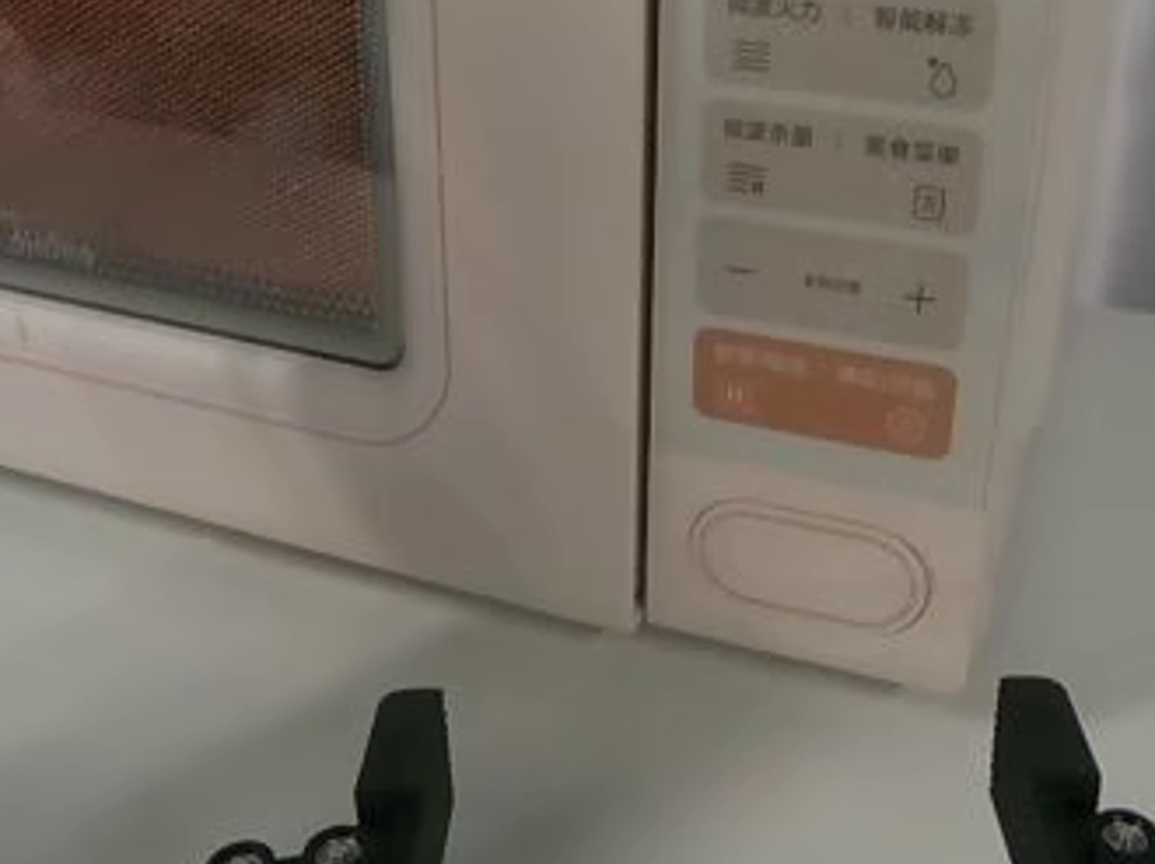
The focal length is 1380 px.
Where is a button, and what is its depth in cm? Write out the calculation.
Position in the image: (880, 292)
Edges: (699, 264), (962, 303)
Apparent size = √((962 − 699)² + (303 − 264)²) = 266 px
True size ≈ 5.8 cm
Distance from the camera = focal length × true size / apparent size = 1380 × 5.8 / 266 = 30.1 cm
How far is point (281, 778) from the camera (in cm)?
31.9
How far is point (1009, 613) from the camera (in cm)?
38.2
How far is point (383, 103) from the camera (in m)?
0.325
